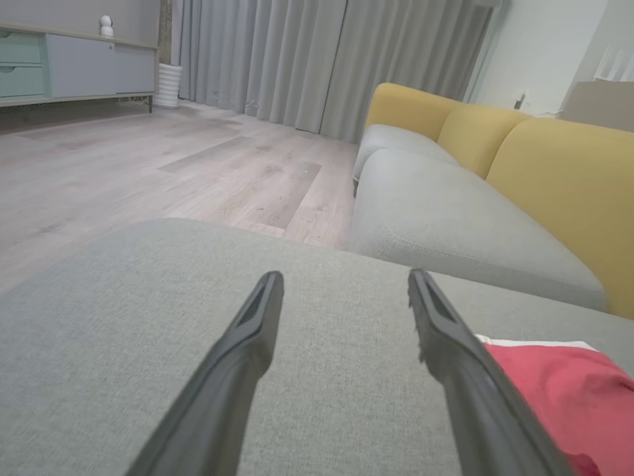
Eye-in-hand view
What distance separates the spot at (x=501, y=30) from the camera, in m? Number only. 2.78
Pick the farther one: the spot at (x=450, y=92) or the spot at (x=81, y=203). spot at (x=450, y=92)
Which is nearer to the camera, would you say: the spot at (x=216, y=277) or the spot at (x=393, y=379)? spot at (x=393, y=379)
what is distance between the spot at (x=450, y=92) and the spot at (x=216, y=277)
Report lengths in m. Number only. 3.87
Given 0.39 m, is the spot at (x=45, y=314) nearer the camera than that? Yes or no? yes
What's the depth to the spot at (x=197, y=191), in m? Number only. 1.54
